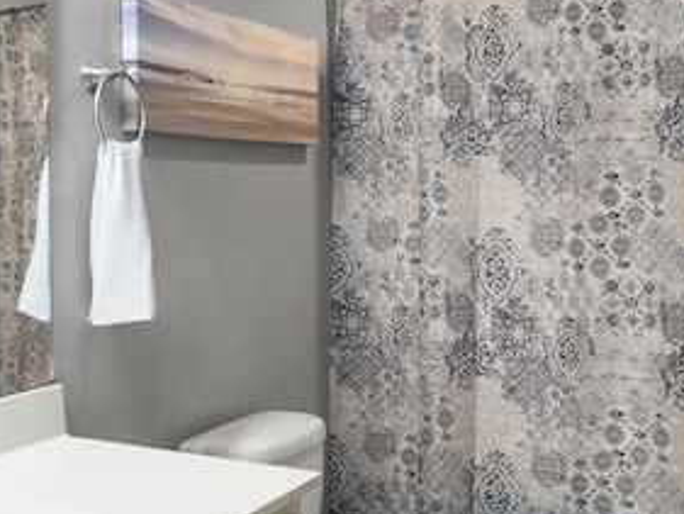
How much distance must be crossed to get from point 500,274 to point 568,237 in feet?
0.65

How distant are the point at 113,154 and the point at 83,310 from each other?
1.06ft

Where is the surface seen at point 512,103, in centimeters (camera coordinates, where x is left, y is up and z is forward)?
(-45, 42, 272)

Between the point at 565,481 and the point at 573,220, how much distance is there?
69 centimetres

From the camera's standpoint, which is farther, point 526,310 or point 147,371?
point 526,310

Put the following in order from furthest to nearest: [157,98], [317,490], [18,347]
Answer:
[317,490], [157,98], [18,347]

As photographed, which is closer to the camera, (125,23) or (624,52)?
(125,23)

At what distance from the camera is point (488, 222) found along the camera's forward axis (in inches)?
108

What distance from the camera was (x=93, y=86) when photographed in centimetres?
188

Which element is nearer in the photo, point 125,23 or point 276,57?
point 125,23

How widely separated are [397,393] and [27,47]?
1.58 meters

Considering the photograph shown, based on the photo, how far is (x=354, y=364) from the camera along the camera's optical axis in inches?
115

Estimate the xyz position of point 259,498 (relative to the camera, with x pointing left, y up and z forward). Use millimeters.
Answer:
(124, -354, 1439)

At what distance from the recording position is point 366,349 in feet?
9.54

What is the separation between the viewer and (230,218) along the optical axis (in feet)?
7.95

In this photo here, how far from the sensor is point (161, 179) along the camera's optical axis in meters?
2.14

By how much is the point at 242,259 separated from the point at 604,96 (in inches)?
40.3

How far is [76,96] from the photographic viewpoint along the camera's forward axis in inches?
73.1

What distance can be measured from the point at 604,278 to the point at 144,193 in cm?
125

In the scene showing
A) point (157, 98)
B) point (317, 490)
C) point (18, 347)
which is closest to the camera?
point (18, 347)

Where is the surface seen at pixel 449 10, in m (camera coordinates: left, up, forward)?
(-0.29, 0.69, 2.80)

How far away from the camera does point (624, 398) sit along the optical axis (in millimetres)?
2664

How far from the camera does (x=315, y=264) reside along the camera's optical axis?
2.88m
